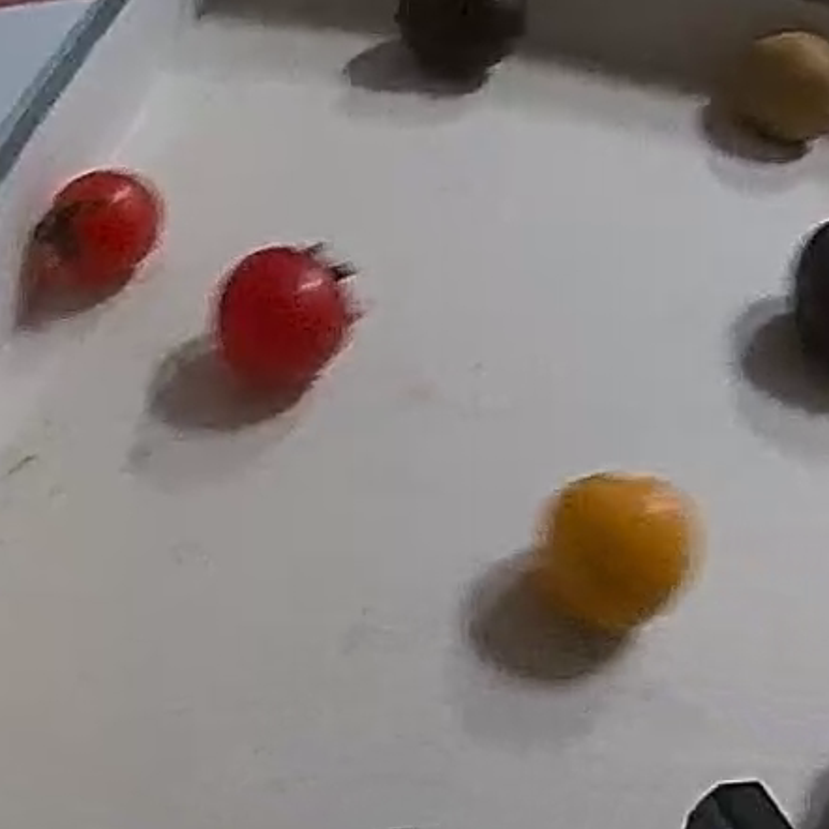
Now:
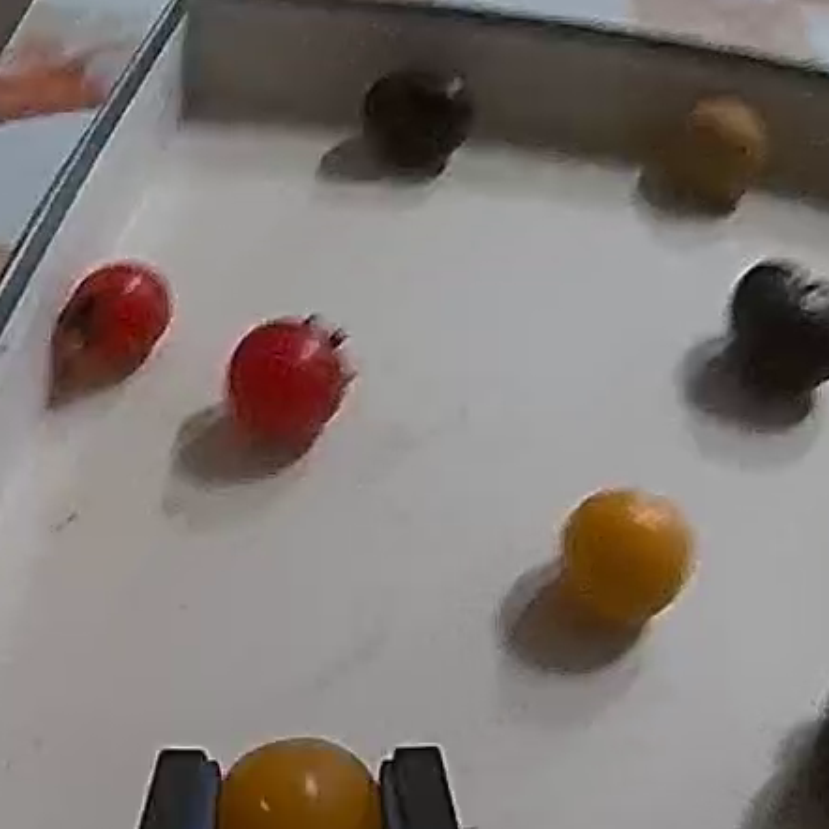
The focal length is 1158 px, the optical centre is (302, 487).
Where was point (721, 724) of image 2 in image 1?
[741, 761]
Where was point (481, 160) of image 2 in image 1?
[527, 77]
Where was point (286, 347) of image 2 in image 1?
[284, 278]
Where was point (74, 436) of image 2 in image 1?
[41, 366]
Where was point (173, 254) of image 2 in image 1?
[172, 162]
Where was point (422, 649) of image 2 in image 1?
[409, 646]
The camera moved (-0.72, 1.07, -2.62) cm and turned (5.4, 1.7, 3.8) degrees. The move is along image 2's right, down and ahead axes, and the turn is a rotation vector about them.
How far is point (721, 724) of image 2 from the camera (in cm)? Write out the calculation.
Same point in image 1: (741, 761)
Lens distortion: too large to triangulate
Estimated depth ≈ 17.8 cm
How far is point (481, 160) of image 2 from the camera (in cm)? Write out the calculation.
Same point in image 1: (527, 77)
Lens distortion: too large to triangulate
Estimated depth ≈ 28.7 cm
